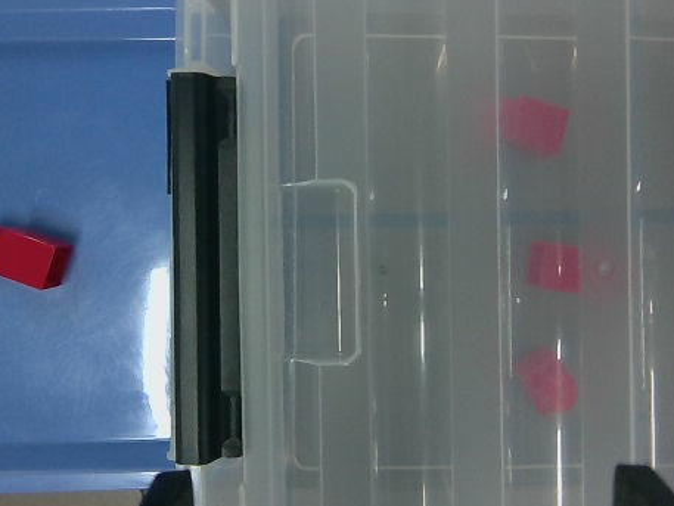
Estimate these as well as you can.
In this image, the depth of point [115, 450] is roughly 47.9 cm.
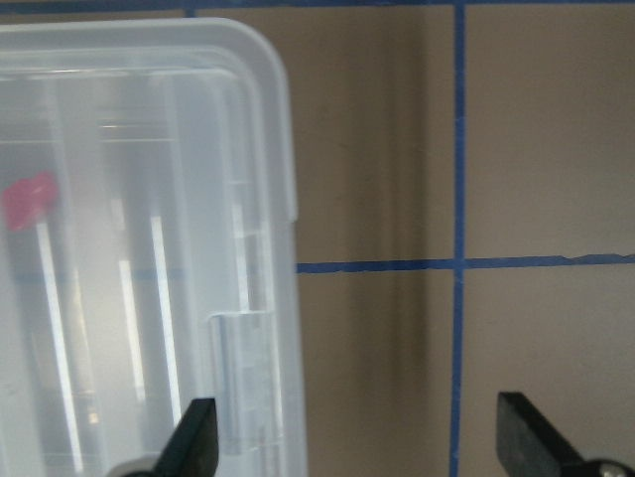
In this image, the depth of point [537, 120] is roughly 42.7 cm.
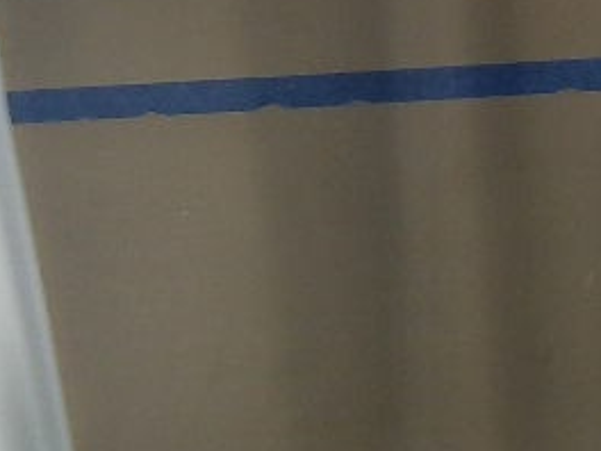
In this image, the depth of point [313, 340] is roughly 34.3 cm.
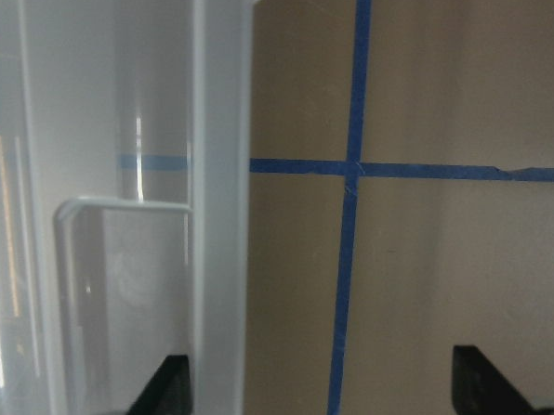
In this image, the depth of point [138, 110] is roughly 29.7 cm.
